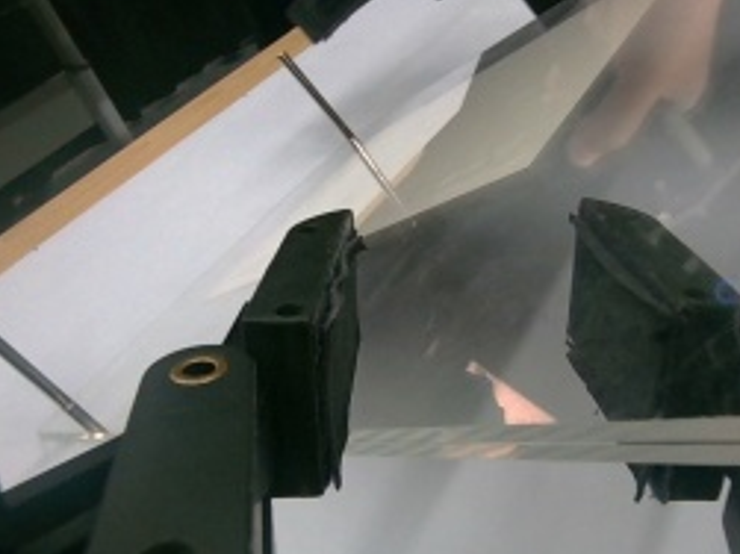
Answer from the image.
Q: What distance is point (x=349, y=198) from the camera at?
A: It's 14.5 inches away.
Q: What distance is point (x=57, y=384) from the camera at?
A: It's 12.4 inches away.
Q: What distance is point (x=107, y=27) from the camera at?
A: It's 89.1 inches away.
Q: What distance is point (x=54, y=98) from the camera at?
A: It's 69.5 inches away.
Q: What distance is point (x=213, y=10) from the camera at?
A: It's 102.4 inches away.
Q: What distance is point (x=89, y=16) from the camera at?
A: It's 86.8 inches away.
